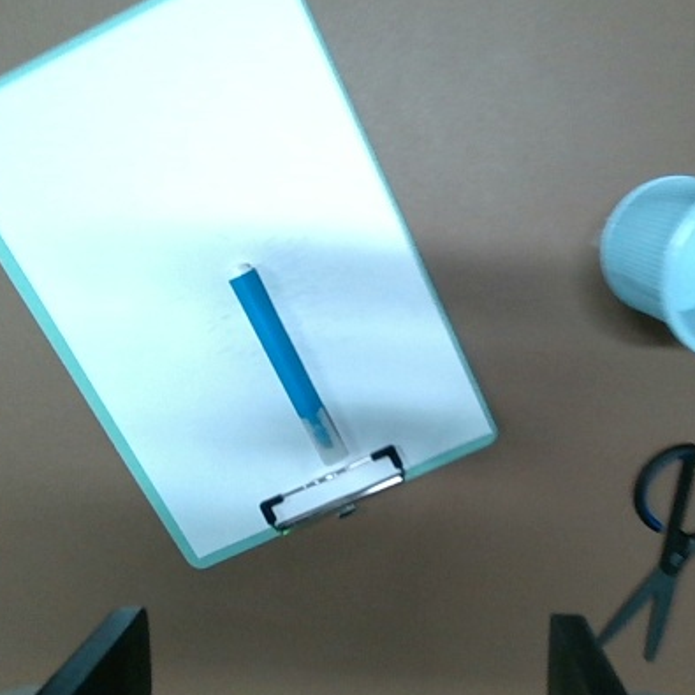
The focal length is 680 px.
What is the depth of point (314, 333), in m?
0.411
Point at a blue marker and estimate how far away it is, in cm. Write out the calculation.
Pixel: (248, 287)
Edge pixels: (239, 269), (335, 459)
Size in the image = sqrt((335 - 239)**2 + (459 - 269)**2) = 213 px
Real size ~ 13.1 cm
Depth = focal length * real size / size in the image = 680 * 13.1 / 213 = 41.8 cm
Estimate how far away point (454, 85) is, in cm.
37.7
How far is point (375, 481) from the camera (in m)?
0.434
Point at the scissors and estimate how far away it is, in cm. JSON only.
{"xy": [680, 546], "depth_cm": 45.8}
